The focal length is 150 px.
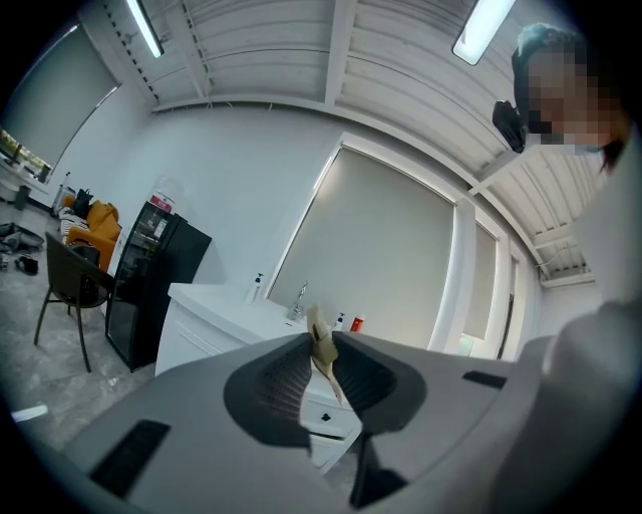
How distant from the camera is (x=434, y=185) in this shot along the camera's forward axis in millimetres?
1459

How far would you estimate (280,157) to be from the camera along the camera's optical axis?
3.842 ft

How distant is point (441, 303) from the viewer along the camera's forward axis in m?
1.27

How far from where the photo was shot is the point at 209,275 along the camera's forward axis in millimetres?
936

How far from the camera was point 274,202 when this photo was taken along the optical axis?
1.08m

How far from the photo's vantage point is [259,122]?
49.15 inches

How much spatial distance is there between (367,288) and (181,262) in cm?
137.2

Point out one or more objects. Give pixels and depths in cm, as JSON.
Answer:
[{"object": "box", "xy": [322, 341], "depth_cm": 10.1}]

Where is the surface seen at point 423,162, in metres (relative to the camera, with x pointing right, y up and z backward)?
(1.160, 1.084, -1.350)

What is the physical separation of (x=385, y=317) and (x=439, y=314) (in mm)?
655

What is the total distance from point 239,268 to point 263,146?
114.6 cm

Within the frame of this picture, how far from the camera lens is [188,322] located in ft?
1.49

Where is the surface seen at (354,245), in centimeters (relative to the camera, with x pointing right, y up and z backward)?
(28.4, 10.6, -126.2)

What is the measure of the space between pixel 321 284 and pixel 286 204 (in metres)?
0.67

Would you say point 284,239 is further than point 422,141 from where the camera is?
No

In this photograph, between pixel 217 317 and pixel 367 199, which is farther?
pixel 367 199

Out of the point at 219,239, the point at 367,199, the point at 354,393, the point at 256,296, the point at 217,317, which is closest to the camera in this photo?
the point at 354,393

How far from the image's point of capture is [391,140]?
4.439 ft
